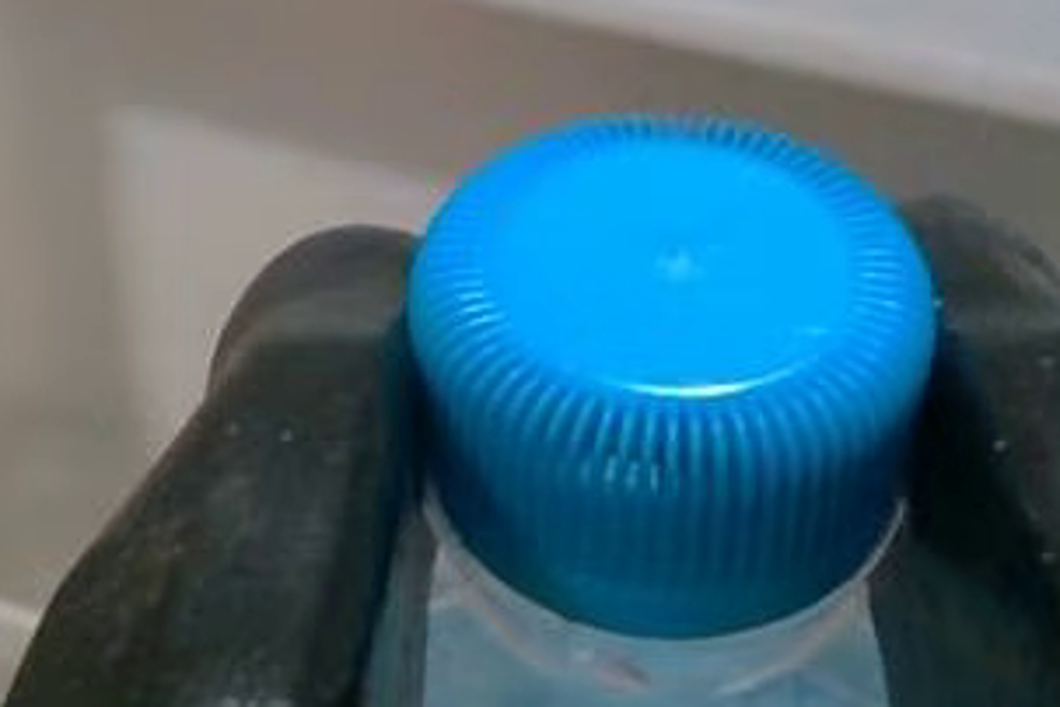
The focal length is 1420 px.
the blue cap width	28 mm.
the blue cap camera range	75 mm.
